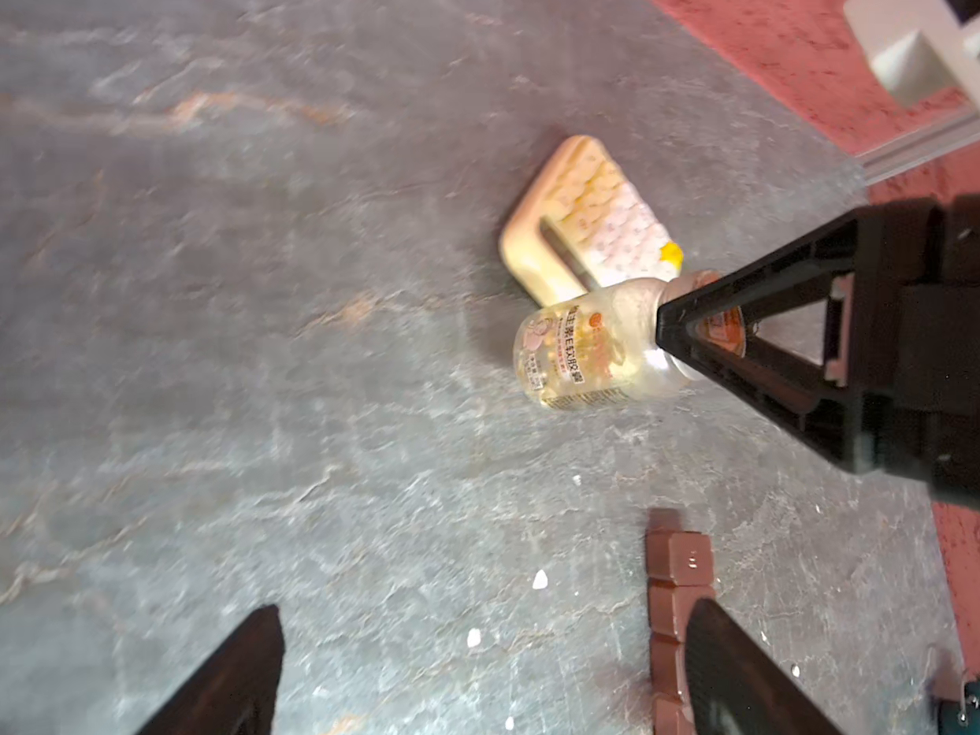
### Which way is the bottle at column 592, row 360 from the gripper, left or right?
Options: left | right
right

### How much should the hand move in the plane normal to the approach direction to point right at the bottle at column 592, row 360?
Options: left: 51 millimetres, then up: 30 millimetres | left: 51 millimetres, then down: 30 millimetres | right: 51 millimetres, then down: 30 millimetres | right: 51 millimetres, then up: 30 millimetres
right: 51 millimetres, then down: 30 millimetres

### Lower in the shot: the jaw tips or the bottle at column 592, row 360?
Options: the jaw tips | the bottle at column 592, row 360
the jaw tips

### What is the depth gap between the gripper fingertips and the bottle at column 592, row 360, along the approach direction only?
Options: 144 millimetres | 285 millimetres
144 millimetres

